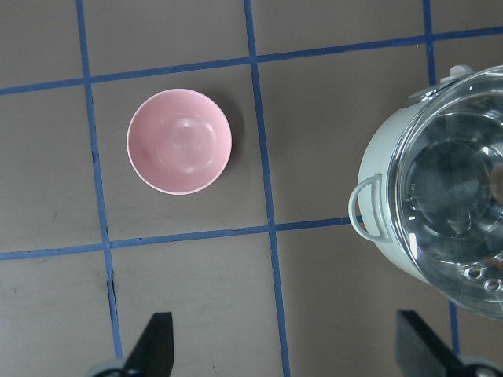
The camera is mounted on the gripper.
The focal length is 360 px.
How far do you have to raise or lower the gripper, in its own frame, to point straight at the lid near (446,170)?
Up: 5.0 centimeters.
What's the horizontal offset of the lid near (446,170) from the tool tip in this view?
Right: 22.7 centimeters.
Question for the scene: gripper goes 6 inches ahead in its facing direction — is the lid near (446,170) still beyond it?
Yes.
